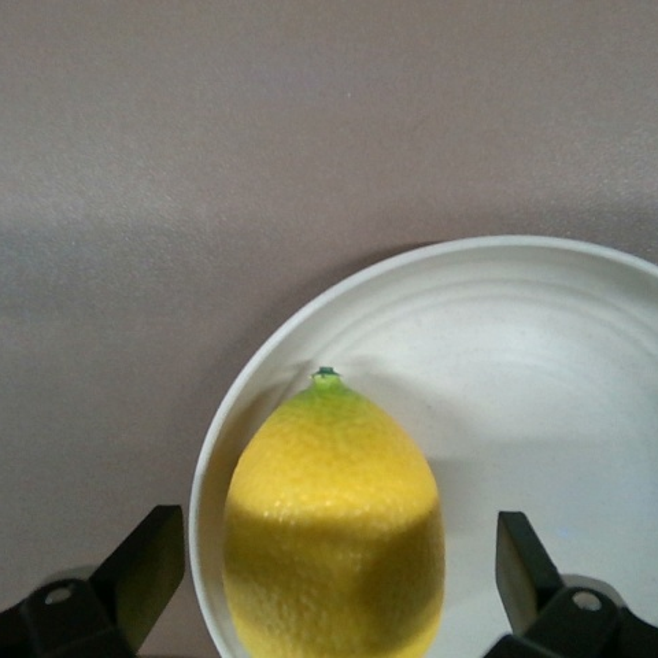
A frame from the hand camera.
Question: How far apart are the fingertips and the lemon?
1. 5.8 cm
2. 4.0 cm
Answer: 2.

